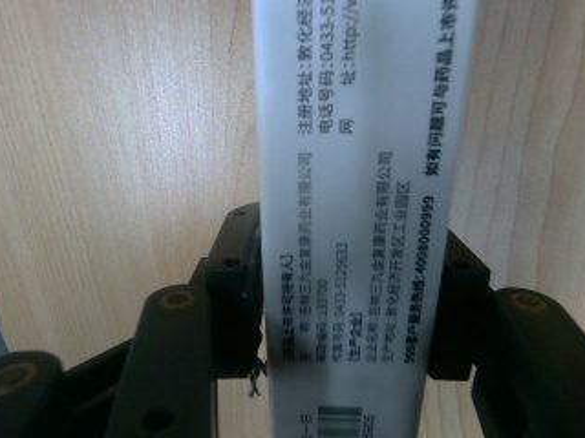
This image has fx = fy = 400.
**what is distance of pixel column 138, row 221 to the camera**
Maybe 0.162 metres.

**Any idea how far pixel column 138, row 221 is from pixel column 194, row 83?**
Just about 0.061 metres.

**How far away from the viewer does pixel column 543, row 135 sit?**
It's roughly 0.147 metres from the lens.

